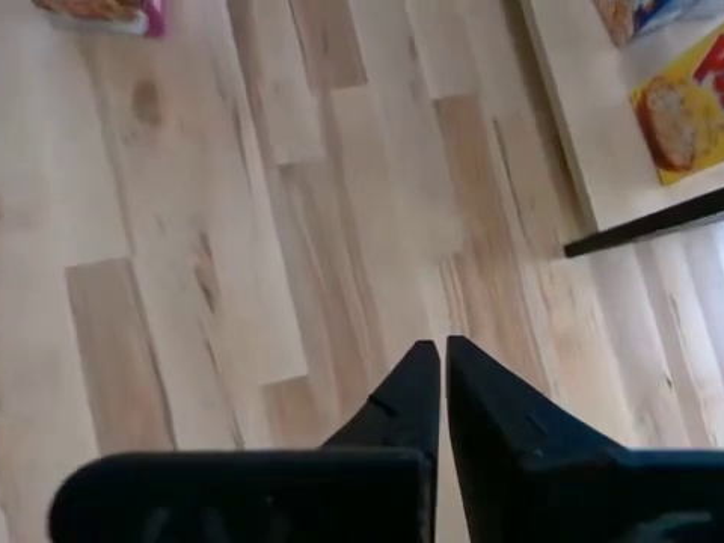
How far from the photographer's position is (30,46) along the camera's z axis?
1.101 feet

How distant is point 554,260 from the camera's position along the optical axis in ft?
1.19

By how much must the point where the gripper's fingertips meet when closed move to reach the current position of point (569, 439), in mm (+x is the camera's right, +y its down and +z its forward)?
(7, 3, -48)

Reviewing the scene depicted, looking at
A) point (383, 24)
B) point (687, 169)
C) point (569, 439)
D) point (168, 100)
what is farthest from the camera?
point (383, 24)

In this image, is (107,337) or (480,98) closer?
(107,337)

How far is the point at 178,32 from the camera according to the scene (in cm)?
35.0

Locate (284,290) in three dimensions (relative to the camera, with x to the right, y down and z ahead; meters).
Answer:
(-0.051, 0.013, 0.334)

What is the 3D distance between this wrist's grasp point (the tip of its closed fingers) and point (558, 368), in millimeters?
280

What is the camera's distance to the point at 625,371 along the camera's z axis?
14.10 inches

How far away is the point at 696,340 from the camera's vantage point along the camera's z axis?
14.53 inches

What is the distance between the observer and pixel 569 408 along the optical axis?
349 mm

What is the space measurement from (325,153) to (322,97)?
4.2 cm

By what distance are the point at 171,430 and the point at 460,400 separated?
275 millimetres

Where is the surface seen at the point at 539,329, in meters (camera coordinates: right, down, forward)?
(0.132, 0.043, 0.354)

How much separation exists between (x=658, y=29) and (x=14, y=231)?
46.0 centimetres

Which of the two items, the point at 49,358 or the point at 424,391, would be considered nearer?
the point at 424,391

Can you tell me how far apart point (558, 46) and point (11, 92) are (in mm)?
368

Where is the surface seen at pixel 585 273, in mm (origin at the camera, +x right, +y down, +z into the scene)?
(173, 2, 365)

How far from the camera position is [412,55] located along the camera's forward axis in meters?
0.37

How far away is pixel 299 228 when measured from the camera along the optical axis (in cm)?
34.2

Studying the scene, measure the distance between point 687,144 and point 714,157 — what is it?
0.02 m

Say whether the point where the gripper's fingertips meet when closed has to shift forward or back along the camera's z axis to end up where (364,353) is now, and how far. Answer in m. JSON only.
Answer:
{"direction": "forward", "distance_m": 0.227}

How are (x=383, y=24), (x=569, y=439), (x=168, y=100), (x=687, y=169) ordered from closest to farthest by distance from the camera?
(x=569, y=439) → (x=687, y=169) → (x=168, y=100) → (x=383, y=24)

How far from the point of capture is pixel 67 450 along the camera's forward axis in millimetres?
304

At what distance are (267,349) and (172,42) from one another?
0.22 metres

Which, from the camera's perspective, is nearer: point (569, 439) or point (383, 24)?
point (569, 439)

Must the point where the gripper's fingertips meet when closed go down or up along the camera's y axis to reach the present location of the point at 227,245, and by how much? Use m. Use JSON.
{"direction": "up", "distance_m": 0.036}
